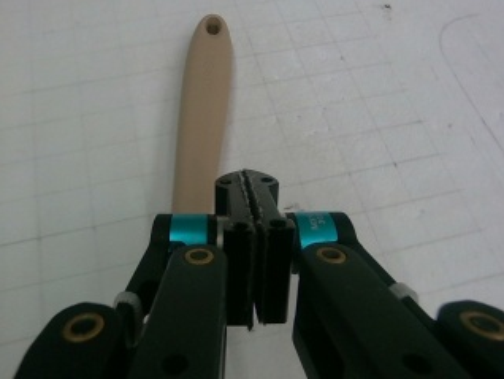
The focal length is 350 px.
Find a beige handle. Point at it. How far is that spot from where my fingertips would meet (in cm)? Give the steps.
Where the fingertips would meet: at (234, 208), depth ≈ 11.2 cm
Beige handle: at (206, 84), depth ≈ 16.2 cm
Forward = object depth − fingertip depth = 16.2 − 11.2 = 5.0 cm
Right of the fingertips ≈ -0.9 cm
Down from the fingertips ≈ -5.5 cm
Distance = √(forward² + right² + down²) = √(5.0² + (-0.9)² + (-5.5)²) = 7.5 cm
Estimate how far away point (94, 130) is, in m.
0.17
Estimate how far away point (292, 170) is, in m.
0.16
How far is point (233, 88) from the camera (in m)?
0.18
